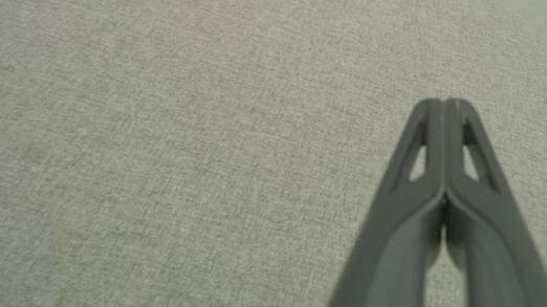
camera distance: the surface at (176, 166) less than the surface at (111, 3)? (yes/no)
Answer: yes
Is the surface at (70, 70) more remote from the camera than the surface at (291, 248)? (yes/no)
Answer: yes
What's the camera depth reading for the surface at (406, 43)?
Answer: 32.1 cm
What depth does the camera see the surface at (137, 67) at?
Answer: 27.7 cm
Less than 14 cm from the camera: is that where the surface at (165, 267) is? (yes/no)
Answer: no
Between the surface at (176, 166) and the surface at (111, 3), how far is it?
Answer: 12.2 cm
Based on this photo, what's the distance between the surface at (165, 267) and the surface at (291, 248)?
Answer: 4.7 cm
